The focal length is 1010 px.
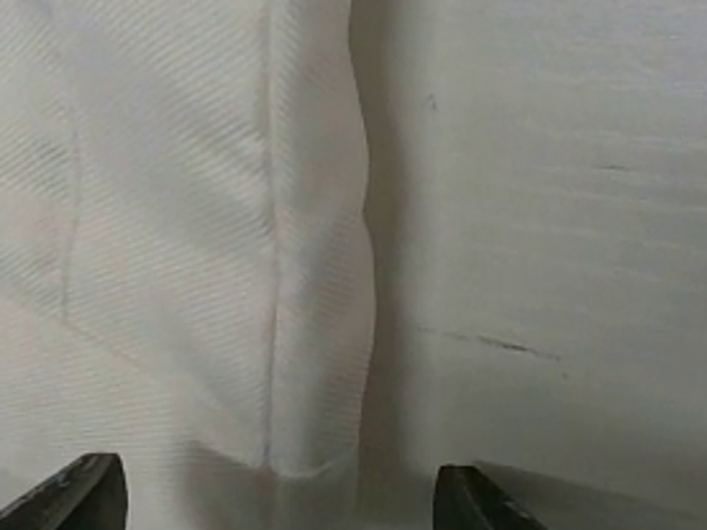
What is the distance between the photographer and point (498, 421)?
145 millimetres

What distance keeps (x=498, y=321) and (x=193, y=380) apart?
0.155ft

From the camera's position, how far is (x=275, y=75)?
0.126 metres

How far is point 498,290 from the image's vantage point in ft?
0.455

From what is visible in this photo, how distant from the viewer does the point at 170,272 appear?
149mm

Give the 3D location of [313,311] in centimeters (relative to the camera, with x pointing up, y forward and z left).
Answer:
(-0.6, 13.7, 0.5)

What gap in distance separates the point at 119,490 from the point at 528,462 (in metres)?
0.062

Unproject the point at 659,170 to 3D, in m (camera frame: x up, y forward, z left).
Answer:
(0.011, 0.121, -0.036)

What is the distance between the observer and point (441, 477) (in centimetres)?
14.8

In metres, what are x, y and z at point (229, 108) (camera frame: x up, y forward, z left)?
(0.020, 0.131, 0.016)

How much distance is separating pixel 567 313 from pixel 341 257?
3.1 cm

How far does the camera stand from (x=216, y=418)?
0.151 meters

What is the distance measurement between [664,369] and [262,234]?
0.055m

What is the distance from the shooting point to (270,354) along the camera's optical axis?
14.0cm

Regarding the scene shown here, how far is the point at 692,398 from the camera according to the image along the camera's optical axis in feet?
0.413

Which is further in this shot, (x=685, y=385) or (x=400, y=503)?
(x=400, y=503)

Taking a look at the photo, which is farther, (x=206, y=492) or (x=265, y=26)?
(x=206, y=492)

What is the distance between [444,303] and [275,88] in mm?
40

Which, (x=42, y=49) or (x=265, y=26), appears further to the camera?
(x=42, y=49)

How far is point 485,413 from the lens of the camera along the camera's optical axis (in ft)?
0.477
